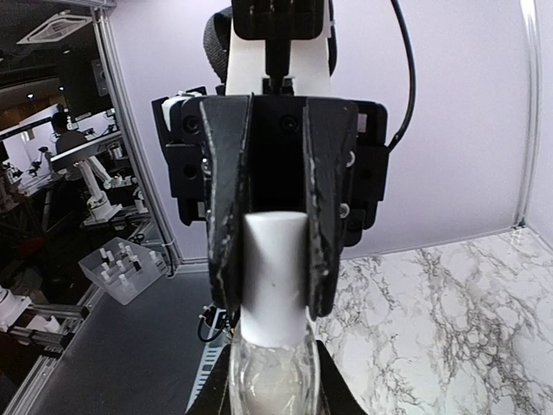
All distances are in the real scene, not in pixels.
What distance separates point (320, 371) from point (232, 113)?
0.285 feet

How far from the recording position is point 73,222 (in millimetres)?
3157

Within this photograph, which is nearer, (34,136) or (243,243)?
(243,243)

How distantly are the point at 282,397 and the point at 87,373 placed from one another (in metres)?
0.652

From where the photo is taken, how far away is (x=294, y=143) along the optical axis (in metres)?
0.119

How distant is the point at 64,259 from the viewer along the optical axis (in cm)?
260.7

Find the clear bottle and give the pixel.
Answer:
[268,380]

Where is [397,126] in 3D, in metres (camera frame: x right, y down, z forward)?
(0.287, -0.176, 0.609)

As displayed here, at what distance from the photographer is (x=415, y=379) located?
377 mm

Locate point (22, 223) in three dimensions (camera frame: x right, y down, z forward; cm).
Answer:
(-262.4, 19.2, 242.0)

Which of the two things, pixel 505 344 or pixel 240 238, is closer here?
pixel 240 238

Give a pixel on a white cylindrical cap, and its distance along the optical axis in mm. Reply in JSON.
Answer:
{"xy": [275, 268], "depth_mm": 62}

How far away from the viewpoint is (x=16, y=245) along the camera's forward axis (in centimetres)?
226.6

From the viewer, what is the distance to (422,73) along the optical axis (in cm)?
55.3

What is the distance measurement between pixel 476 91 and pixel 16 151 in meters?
4.089

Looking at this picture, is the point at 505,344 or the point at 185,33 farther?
the point at 185,33

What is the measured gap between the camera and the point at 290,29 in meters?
0.112

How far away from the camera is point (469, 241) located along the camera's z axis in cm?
63.9

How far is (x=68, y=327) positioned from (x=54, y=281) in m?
2.223
